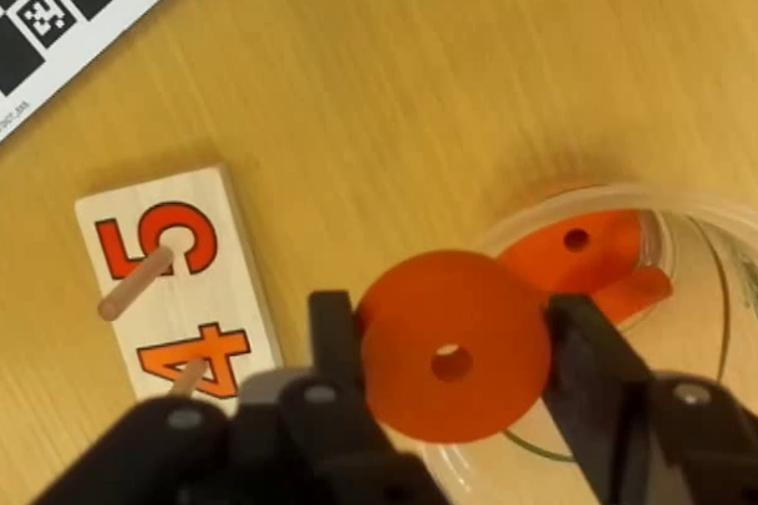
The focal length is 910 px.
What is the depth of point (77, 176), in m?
0.318
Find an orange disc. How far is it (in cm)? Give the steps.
Position in the image: (447, 312)
Opposite edges: (443, 251), (467, 440)
Span in the image = √((467 - 443)² + (440 - 251)²) = 191 px
True span ≈ 3.5 cm
Depth = focal length × true span / span in the image = 910 × 3.5 / 191 = 16.7 cm
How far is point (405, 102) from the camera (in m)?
0.289
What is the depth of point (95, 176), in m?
0.317
